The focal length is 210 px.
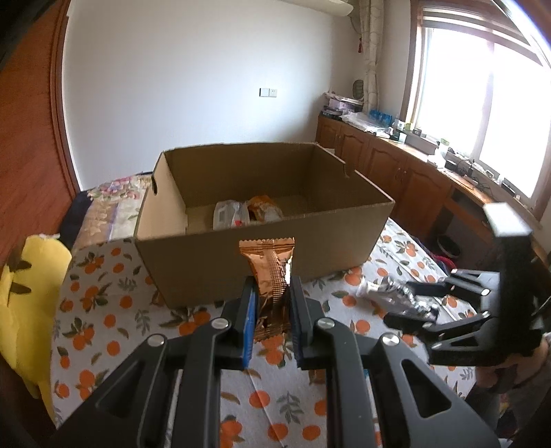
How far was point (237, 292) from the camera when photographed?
0.247 meters

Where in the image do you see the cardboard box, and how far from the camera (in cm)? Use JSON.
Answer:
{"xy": [262, 214], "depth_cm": 37.4}

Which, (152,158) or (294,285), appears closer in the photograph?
(294,285)

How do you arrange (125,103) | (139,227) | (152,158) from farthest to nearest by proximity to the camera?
(152,158) → (125,103) → (139,227)

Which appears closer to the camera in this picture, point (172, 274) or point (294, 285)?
point (294, 285)

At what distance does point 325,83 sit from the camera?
1.770 metres

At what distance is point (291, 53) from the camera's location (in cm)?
146.9

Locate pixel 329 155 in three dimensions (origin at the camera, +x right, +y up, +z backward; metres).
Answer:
(0.103, 0.134, -0.367)

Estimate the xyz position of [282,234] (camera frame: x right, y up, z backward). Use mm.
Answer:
(8, -6, -203)

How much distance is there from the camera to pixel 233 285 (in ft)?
0.765

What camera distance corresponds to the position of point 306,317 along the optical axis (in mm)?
76

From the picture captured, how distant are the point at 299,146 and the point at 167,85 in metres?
1.638

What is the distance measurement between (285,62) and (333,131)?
2.714 feet

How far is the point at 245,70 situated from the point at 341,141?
1.094m

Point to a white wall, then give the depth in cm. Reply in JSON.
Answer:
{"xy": [193, 69], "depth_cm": 128.9}

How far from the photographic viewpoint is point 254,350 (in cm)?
20.5

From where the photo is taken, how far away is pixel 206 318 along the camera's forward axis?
9.00 inches

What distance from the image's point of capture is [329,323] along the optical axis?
0.239 ft

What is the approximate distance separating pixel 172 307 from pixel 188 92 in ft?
5.935

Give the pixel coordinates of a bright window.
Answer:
(482, 97)
